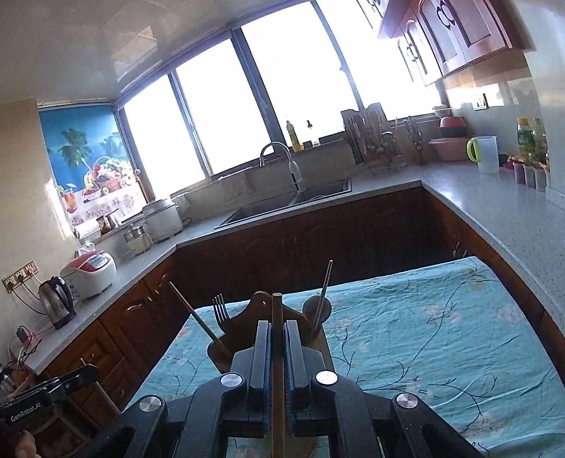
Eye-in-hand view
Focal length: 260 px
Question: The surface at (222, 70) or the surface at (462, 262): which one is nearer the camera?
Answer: The nearer one is the surface at (462, 262).

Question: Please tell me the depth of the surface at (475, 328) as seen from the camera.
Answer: Depth: 32.8 cm.

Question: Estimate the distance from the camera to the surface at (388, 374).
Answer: Maybe 32.6 cm.

